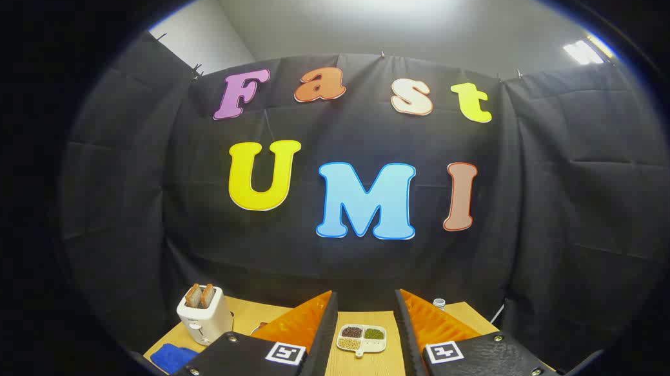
From the camera, how far is the surface at (404, 259)?
A) 72 cm
B) 321 cm
C) 152 cm
D) 34 cm
A)
Depth reading at the surface at (414, 134)?
A) 75 cm
B) 44 cm
A)
Which one is less deep in the scene, the surface at (361, 341) or the surface at (453, 262)?
A) the surface at (453, 262)
B) the surface at (361, 341)
B)
At what distance from the camera does the surface at (520, 137) appear?
A) 71 cm
B) 34 cm
C) 8 cm
D) 16 cm
A)
